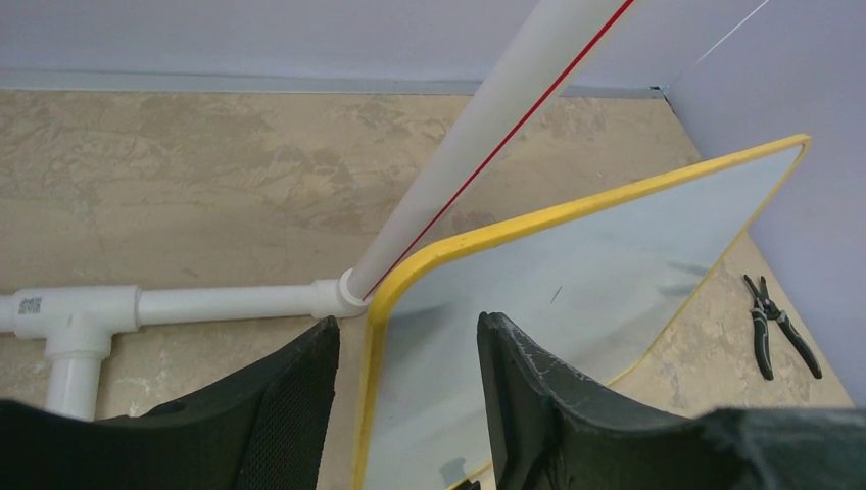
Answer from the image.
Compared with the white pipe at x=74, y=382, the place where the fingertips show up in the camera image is higher.
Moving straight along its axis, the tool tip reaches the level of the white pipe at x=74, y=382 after 4.1 centimetres.
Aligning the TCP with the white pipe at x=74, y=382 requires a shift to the left.
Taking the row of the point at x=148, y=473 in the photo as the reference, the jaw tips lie above it.
